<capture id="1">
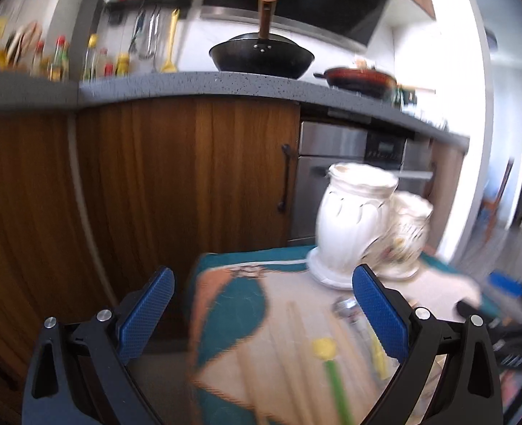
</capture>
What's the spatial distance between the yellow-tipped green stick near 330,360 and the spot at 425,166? 795 millimetres.
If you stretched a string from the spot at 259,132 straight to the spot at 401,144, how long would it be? 471 millimetres.
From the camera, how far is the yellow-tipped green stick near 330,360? 173 millimetres.
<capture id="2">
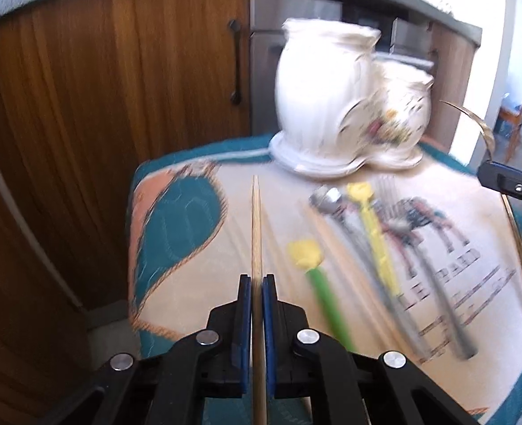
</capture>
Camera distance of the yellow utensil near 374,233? 214 millimetres.
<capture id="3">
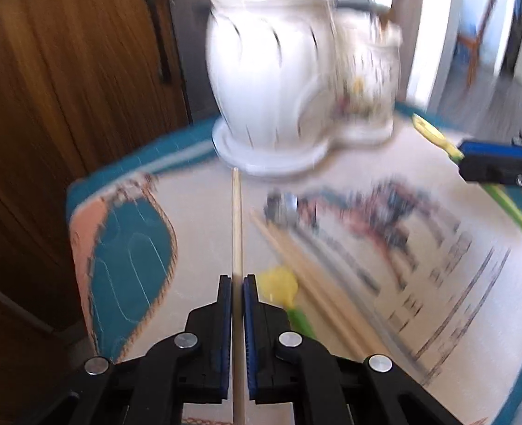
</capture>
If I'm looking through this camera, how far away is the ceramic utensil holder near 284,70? 162 millimetres.
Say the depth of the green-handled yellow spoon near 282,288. 183 millimetres.
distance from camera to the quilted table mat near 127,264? 188 millimetres.
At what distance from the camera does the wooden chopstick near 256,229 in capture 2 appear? 155 millimetres.
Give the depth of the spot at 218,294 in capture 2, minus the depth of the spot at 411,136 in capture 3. -128 millimetres.
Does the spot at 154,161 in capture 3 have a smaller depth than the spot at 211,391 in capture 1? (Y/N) N.
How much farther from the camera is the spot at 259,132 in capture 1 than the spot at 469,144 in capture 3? 282 millimetres.
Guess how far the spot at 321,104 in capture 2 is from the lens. 208 millimetres.
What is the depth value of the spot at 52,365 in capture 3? 397 millimetres.
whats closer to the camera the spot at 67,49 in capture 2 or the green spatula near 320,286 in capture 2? The green spatula near 320,286 in capture 2.
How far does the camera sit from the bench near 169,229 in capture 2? 212 millimetres.
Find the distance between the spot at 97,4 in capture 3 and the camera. 242 millimetres.
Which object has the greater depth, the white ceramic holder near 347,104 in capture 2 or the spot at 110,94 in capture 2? The spot at 110,94 in capture 2.
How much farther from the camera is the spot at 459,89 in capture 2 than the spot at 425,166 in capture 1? 170 millimetres.
